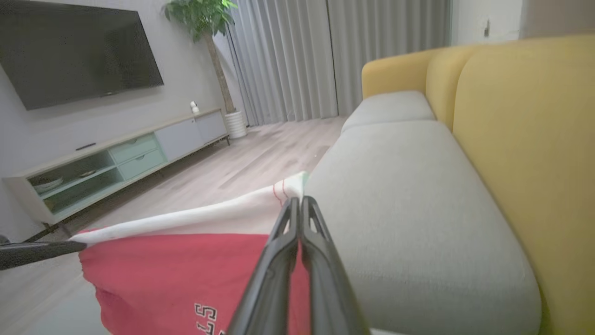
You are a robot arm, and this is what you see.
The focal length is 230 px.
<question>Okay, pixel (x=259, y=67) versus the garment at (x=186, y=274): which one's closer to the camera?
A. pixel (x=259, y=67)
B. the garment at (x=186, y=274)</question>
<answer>B</answer>
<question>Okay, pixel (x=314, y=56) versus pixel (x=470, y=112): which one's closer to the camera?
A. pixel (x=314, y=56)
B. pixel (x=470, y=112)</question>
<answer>B</answer>
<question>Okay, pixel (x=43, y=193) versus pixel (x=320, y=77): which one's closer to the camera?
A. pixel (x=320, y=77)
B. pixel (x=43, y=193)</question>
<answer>B</answer>
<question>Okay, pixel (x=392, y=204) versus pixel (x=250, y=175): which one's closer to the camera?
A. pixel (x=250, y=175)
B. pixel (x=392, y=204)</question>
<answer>B</answer>
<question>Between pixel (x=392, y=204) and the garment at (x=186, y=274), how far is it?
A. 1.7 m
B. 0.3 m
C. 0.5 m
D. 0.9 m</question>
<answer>C</answer>
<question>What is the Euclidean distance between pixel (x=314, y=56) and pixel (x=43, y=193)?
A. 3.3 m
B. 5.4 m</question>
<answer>A</answer>
